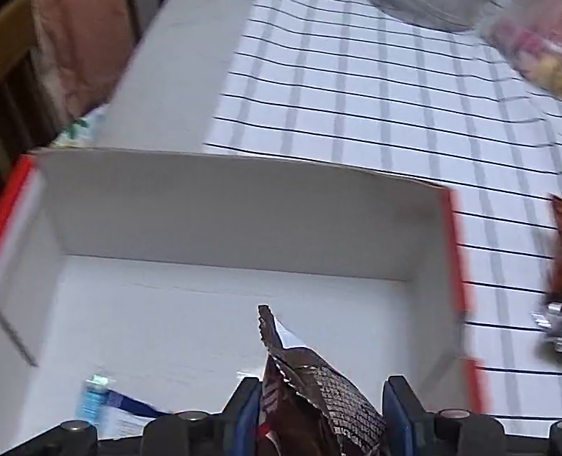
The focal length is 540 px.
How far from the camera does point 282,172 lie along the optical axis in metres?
0.337

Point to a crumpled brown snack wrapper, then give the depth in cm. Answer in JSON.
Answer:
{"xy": [311, 424], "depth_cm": 12.5}

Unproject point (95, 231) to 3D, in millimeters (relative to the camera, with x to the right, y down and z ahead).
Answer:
(-138, 2, 386)

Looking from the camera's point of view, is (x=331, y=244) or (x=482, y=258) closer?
(x=331, y=244)

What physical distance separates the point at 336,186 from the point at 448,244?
80 millimetres

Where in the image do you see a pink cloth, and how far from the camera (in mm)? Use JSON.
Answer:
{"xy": [80, 24], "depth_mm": 721}

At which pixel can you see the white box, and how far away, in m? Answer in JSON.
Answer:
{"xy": [212, 278], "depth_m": 0.403}

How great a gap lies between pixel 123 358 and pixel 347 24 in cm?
51.2

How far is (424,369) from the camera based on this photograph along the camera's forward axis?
342 millimetres

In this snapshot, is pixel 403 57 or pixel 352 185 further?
pixel 403 57

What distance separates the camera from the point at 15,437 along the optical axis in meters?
0.310

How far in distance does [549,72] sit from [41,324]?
62.4 cm

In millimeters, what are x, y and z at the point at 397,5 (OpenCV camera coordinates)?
(157, -312, 690)

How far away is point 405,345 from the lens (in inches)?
14.86

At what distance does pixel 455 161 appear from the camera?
0.511m

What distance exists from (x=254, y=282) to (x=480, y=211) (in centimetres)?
22.0

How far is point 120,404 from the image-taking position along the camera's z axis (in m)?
0.321

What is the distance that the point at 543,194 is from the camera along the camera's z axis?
492mm

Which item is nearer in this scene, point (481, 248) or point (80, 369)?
point (80, 369)

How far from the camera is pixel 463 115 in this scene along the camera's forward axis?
0.562m
